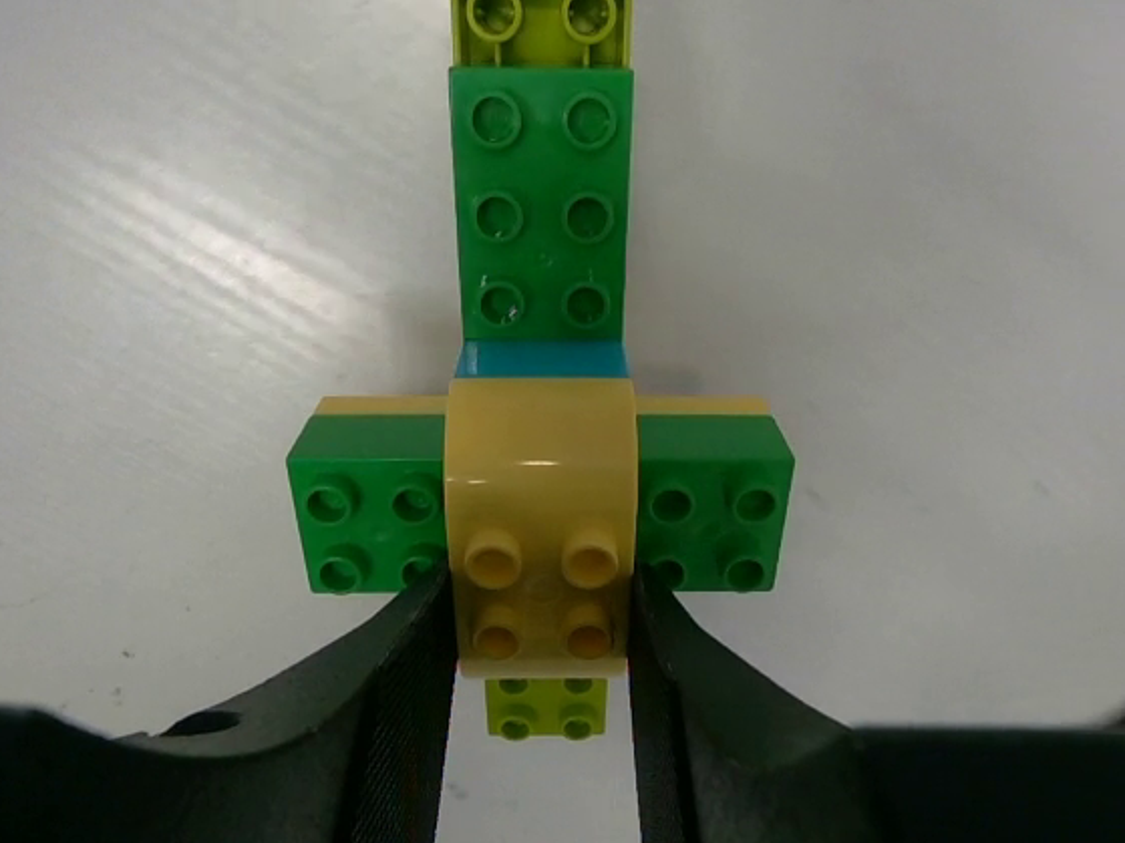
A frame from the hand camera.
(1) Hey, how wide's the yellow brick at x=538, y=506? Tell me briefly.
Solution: The yellow brick at x=538, y=506: about 3.1 cm.
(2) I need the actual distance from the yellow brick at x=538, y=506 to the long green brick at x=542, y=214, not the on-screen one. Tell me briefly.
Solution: Around 5.2 cm.
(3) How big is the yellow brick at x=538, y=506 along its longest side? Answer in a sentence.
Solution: It measures roughly 5.6 cm.
